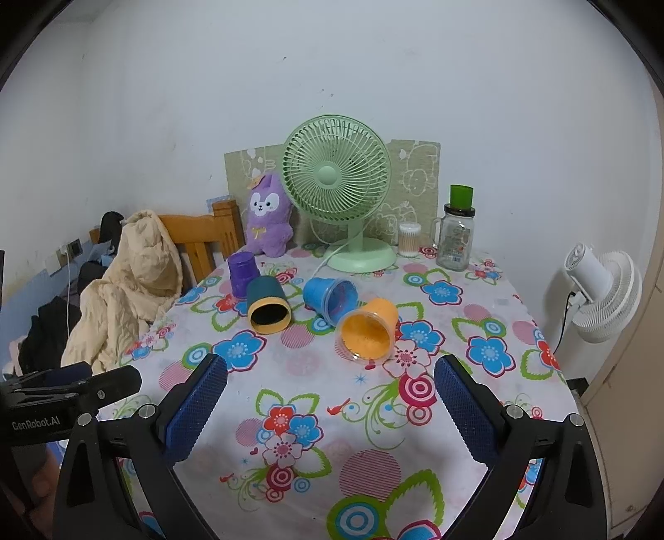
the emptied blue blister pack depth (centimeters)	Emptied blue blister pack not found
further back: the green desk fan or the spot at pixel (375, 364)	green desk fan
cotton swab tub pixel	(409, 239)
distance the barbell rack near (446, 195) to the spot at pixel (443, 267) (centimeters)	Barbell rack not visible
